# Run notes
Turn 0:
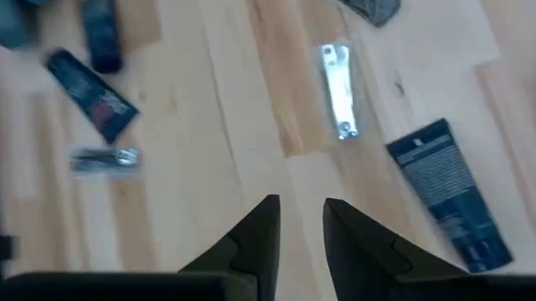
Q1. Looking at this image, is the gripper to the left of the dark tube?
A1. yes

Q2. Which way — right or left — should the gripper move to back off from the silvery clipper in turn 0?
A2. left

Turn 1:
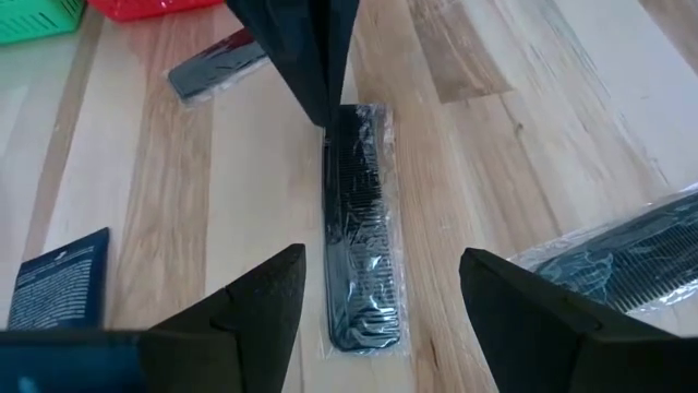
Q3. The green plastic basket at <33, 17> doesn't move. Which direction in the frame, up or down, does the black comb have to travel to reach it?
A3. up

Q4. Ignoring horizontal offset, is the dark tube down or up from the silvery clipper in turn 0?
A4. down

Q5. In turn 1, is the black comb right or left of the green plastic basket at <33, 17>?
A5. right

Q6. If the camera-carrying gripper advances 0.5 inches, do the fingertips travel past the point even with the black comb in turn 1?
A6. no

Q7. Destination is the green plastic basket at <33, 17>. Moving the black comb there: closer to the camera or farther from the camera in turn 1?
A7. farther

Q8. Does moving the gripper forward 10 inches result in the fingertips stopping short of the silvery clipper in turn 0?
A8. no

